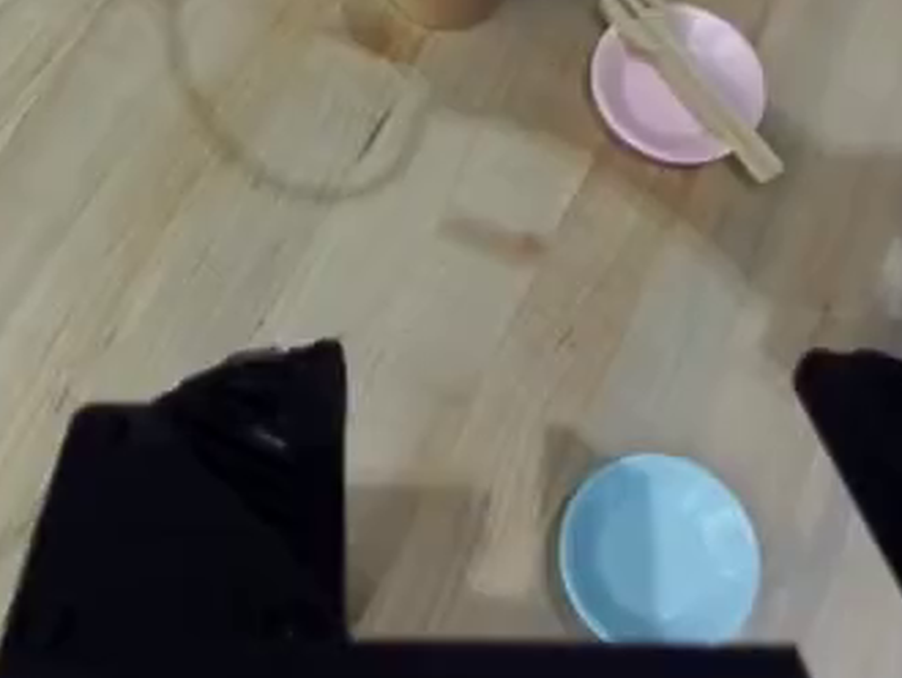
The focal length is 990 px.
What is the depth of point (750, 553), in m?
0.391
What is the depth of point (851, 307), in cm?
43.3
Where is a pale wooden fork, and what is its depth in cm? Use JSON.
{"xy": [635, 6], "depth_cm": 45.1}
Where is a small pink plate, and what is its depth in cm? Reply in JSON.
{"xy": [646, 116], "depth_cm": 44.9}
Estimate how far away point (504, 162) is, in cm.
44.3
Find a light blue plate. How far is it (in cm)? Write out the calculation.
Pixel: (660, 542)
Endpoints: (558, 545), (758, 551)
Span in pixels = sqrt((758 - 558)**2 + (551 - 545)**2) = 200 px
Real span ~ 7.9 cm
Depth = focal length * real span / span in pixels = 990 * 7.9 / 200 = 39.1 cm
